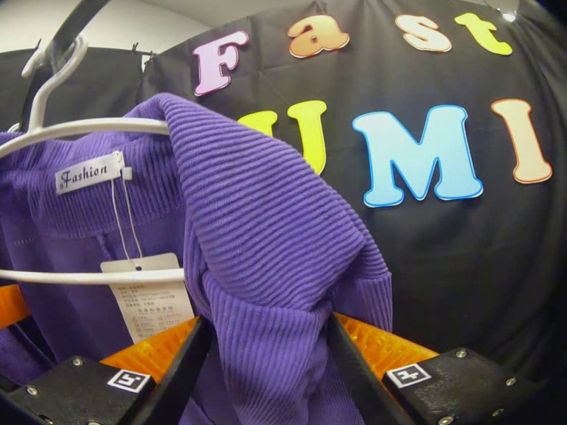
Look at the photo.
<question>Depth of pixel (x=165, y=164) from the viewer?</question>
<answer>Its depth is about 11 cm.</answer>
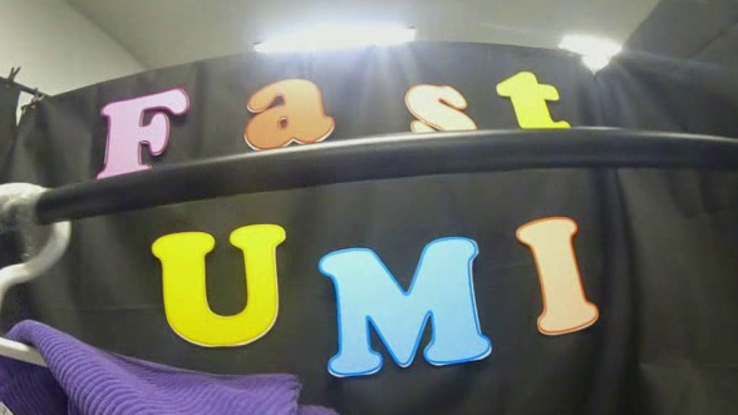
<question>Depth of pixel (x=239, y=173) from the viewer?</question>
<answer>Its depth is about 15 cm.</answer>
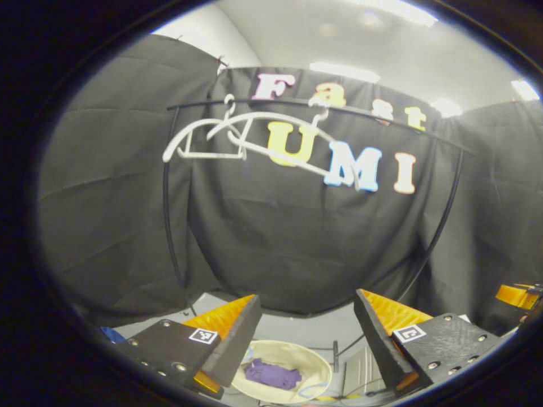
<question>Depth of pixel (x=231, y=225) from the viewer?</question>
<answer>Its depth is about 116 cm.</answer>
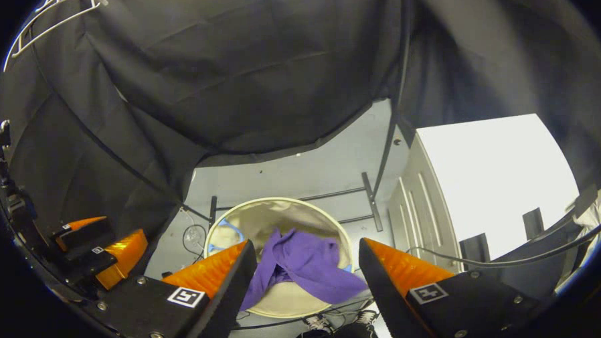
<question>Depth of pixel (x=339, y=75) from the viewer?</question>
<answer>Its depth is about 98 cm.</answer>
